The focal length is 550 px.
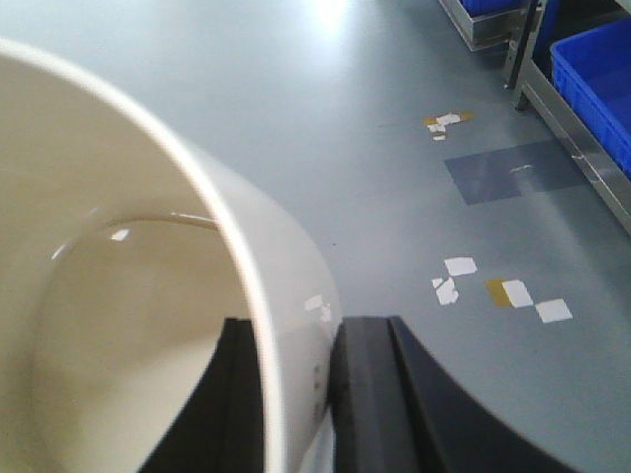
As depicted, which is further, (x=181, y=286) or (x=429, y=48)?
(x=429, y=48)

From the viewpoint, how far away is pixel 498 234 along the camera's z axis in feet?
4.311

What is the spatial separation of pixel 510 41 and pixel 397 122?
373mm

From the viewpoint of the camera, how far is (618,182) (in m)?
1.178

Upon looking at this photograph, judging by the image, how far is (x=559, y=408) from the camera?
1.068 m

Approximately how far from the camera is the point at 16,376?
0.186 metres

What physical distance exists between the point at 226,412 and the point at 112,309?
0.387 ft

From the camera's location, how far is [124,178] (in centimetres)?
17.0

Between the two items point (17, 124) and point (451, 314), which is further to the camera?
point (451, 314)

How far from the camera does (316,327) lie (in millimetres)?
112

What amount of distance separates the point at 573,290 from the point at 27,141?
4.075 feet

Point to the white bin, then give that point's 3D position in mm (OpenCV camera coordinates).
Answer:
(111,293), at (-69, 19, 191)

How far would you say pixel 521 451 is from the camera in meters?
0.075

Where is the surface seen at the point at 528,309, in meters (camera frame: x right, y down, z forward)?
(0.451, 0.153, 1.194)

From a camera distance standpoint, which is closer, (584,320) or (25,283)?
(25,283)

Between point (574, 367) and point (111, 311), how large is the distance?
3.640ft

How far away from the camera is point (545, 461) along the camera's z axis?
2.94 inches

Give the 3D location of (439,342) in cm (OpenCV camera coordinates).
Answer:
(25.6, 21.9, 116.7)
